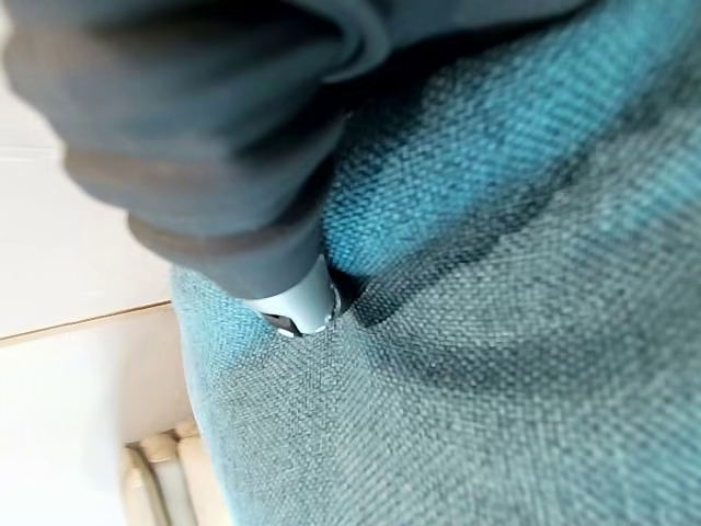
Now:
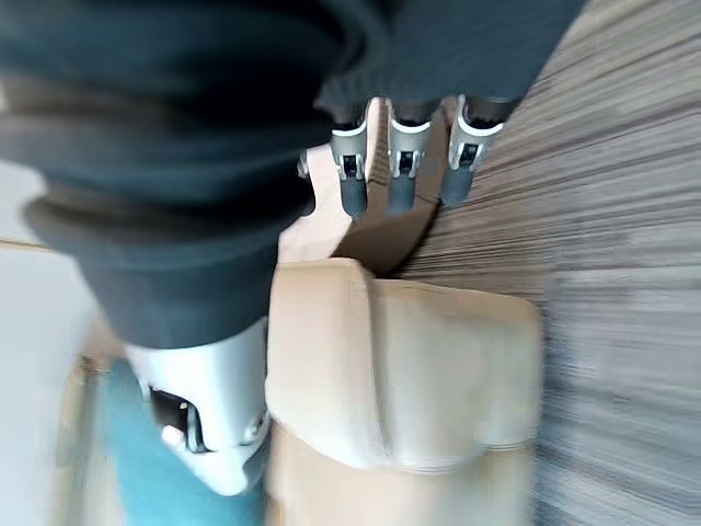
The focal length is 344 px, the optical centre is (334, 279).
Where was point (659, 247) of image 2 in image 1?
out of view
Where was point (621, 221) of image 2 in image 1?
out of view
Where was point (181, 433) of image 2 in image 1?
on the gripper
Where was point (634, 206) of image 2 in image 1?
out of view
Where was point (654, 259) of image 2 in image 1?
out of view
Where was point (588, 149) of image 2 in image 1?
out of view
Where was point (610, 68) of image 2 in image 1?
out of view
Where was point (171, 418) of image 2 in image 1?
on the gripper
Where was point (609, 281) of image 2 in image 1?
out of view
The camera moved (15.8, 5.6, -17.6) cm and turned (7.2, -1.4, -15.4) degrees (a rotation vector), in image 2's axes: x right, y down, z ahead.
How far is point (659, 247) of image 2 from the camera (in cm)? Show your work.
Same point in image 1: out of view, so can't triangulate
Depth by eye ~ 50.5 cm
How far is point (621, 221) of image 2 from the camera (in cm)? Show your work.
Same point in image 1: out of view, so can't triangulate
Depth by eye ~ 54.4 cm
